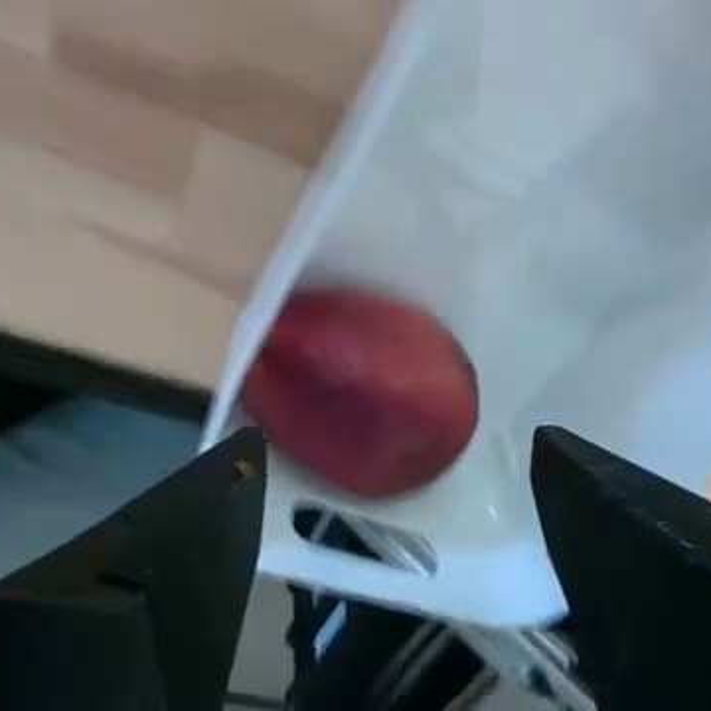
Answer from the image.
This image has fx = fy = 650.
[request] Which direction, left or right, would you tug the white tray at <662, 186> to get it nearer the middle of the image?
[reply] Left.
[request] Suppose the image is cut in two down the middle and only the left piece is saved. Is the part of the white tray at <662, 186> in the saved piece?
[reply] No.
